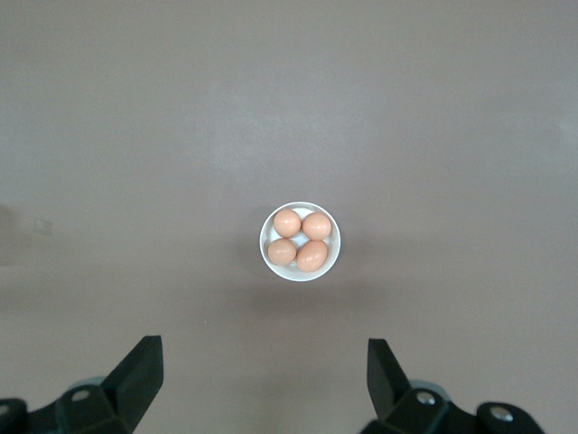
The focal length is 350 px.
[request] Camera-to-white bowl seen at x=268, y=236 range? Report lengths in inches.
[reply] That's 21.2 inches.
[request] Is the spot at x=526, y=130 less than 10 inches from the camera? True or false?
[reply] false
[request] Report the depth value at the spot at x=368, y=232. Report lengths in inches.
[reply] It's 22.3 inches away.
